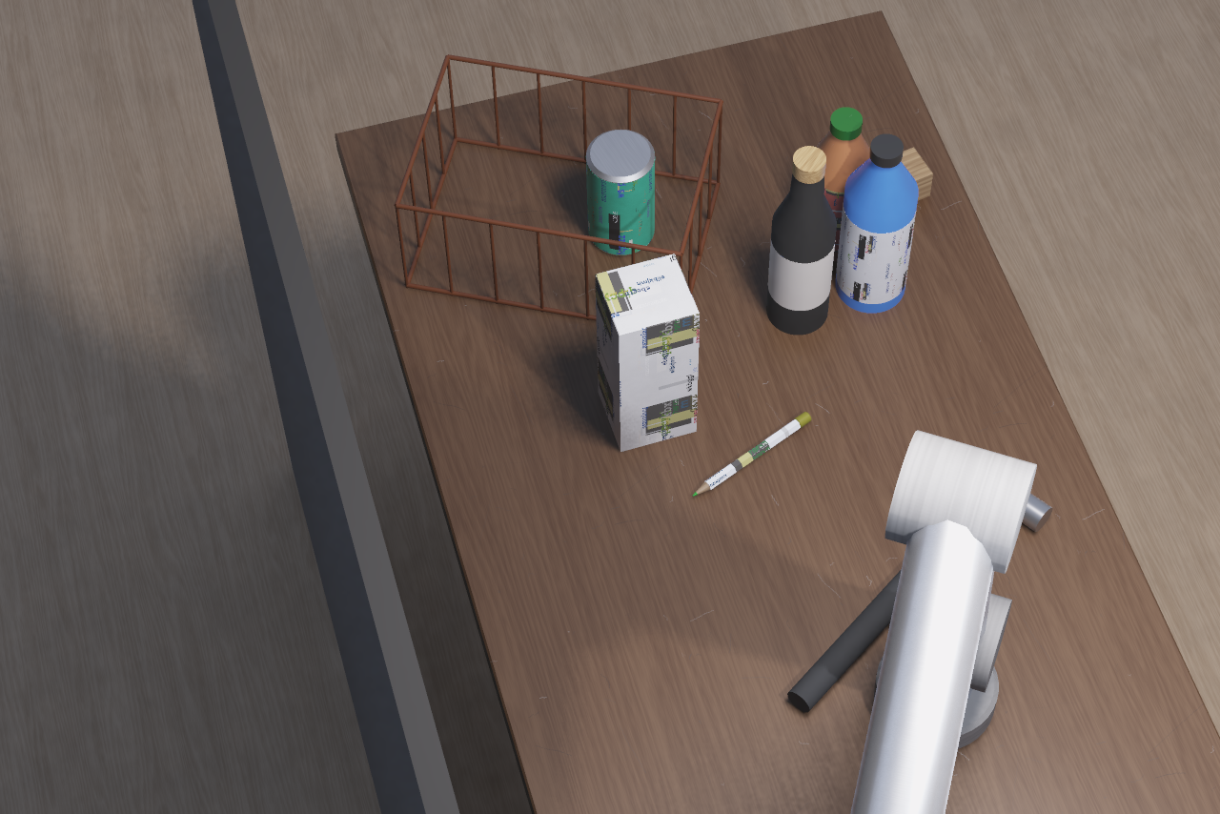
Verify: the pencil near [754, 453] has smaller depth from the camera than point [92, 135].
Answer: Yes
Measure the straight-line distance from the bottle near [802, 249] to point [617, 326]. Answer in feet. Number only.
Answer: 0.7
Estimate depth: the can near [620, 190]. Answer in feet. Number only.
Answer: 8.0
